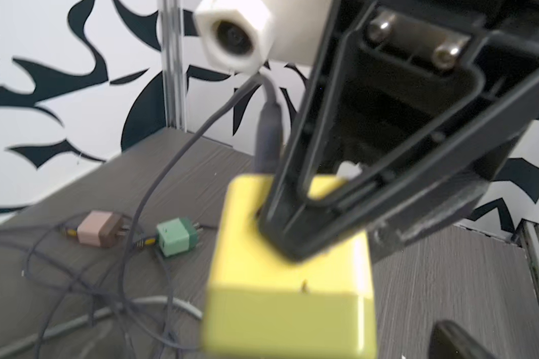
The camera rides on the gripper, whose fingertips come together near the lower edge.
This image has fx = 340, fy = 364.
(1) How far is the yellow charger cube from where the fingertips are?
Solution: About 2.9 centimetres.
